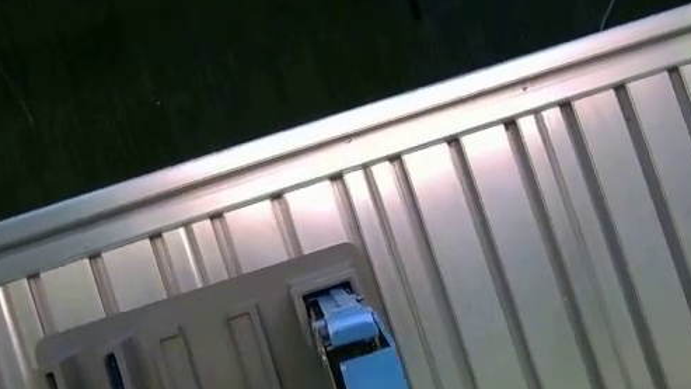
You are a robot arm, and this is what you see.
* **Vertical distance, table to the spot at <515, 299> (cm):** 0
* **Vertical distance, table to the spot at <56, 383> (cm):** 2
